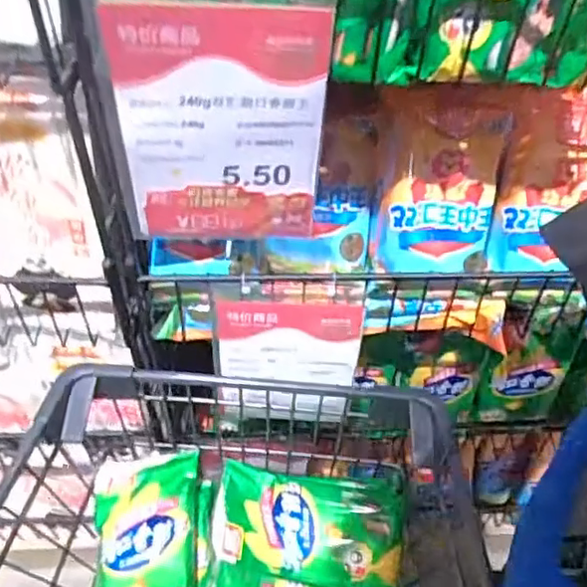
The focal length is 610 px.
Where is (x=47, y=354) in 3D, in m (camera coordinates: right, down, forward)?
(-0.272, 0.067, 0.685)

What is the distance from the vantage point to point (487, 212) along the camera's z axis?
57.4 centimetres

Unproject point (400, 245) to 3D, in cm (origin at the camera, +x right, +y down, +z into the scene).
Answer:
(10.2, -4.6, 58.1)

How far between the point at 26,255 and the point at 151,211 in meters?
0.16

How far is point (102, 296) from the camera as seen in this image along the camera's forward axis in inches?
23.65

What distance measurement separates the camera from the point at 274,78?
400mm

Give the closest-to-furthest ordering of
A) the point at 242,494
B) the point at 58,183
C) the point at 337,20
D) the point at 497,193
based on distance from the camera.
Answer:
the point at 337,20
the point at 58,183
the point at 497,193
the point at 242,494

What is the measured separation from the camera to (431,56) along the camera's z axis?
0.40m

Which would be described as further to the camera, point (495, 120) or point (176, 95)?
point (495, 120)

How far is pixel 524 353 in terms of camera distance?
2.652 feet

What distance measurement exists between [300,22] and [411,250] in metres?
0.27

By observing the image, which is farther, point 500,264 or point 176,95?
point 500,264

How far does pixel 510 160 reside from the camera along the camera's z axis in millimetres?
562

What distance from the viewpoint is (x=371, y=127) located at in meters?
0.55

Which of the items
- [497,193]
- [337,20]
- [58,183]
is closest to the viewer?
[337,20]

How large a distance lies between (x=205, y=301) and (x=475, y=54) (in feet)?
1.07

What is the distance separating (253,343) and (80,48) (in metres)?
0.33

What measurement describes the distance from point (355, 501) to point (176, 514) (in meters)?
0.18

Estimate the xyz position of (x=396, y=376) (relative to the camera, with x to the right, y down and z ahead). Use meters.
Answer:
(0.136, 0.109, 0.805)

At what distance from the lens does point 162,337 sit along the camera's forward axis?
61.1 centimetres

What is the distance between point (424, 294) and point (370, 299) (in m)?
0.05

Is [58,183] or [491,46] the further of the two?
[58,183]

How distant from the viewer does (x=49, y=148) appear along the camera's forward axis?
499 millimetres
